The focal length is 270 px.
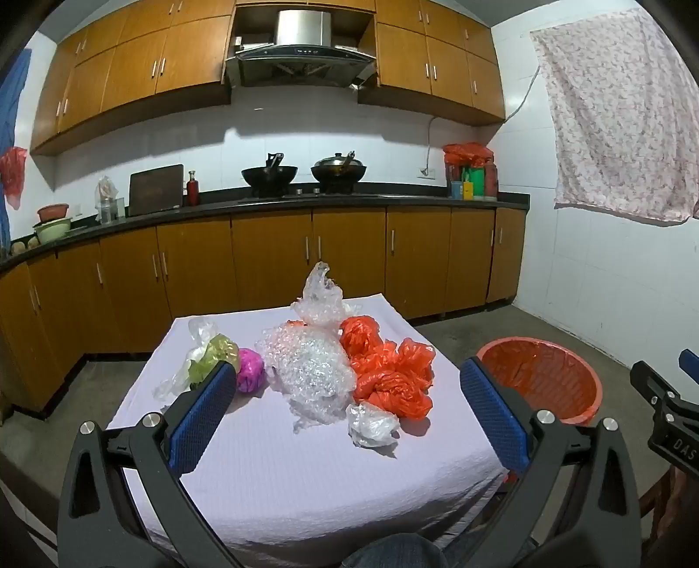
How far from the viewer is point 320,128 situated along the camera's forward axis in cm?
160.2

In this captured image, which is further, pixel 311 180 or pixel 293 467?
pixel 311 180

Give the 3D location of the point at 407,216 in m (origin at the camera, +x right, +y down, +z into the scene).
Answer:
(0.308, -0.355, 1.364)

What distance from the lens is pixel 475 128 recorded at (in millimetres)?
1909

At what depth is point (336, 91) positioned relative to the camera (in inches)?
60.80

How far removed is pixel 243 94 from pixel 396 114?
1108 millimetres

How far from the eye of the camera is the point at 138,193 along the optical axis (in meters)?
1.298

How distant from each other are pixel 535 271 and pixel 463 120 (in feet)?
4.418

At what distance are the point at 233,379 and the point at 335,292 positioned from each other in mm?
323

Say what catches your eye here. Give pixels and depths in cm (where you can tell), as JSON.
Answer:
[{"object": "basket", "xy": [542, 375], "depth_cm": 47.2}, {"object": "pink ball", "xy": [250, 369], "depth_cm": 35.0}, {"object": "pale lilac cloth", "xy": [279, 463], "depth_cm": 25.8}, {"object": "floral cloth", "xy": [620, 114]}, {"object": "green bag", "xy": [214, 356]}, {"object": "small white wad", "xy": [371, 426], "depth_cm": 27.6}]

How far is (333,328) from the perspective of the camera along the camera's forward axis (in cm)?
48.0

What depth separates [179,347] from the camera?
0.477 m

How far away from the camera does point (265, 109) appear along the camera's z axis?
57.29 inches

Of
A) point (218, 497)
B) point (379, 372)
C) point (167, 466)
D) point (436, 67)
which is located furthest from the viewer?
point (436, 67)

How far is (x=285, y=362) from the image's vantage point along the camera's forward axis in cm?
36.3

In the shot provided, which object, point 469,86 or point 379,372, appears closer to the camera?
point 379,372

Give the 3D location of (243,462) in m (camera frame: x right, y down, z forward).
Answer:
(-0.125, 0.212, 0.250)

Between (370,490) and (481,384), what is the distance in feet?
0.764
